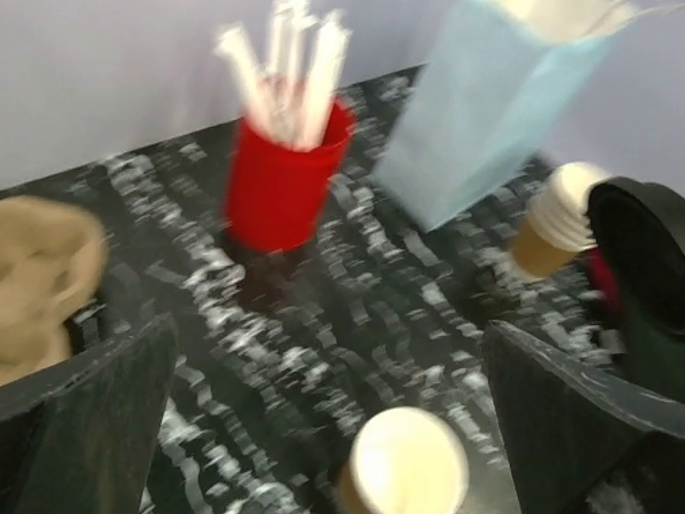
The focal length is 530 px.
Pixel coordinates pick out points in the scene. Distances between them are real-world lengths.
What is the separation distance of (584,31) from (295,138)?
0.379 m

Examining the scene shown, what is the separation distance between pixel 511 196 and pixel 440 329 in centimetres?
28.6

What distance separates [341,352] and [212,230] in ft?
0.647

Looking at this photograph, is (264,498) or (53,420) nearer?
(53,420)

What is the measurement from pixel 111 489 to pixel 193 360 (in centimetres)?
39.5

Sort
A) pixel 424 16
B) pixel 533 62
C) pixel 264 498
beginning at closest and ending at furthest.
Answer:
1. pixel 264 498
2. pixel 533 62
3. pixel 424 16

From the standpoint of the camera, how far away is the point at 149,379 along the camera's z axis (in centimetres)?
12.6

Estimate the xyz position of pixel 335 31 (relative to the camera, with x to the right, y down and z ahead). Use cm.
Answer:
(-0.7, -21.1, 49.5)

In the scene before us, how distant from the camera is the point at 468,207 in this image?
0.720 metres

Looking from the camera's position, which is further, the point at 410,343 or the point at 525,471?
the point at 410,343

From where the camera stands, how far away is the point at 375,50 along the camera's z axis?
0.805 metres

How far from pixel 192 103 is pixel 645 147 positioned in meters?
0.666

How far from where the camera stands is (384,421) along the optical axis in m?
0.403

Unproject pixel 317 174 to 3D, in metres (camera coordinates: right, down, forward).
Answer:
(-0.024, -0.080, 0.513)

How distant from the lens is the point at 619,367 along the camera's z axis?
24.09 inches

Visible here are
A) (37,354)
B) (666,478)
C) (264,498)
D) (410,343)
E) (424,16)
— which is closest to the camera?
(666,478)

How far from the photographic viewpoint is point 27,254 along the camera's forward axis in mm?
470

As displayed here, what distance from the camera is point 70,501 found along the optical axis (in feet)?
0.292

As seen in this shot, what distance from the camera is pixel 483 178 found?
660 millimetres

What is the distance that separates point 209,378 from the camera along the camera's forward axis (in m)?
0.482

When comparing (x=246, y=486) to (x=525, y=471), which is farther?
(x=246, y=486)

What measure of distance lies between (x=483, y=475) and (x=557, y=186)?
0.316 m

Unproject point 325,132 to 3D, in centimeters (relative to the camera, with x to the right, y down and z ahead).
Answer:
(-1.8, -13.0, 55.2)
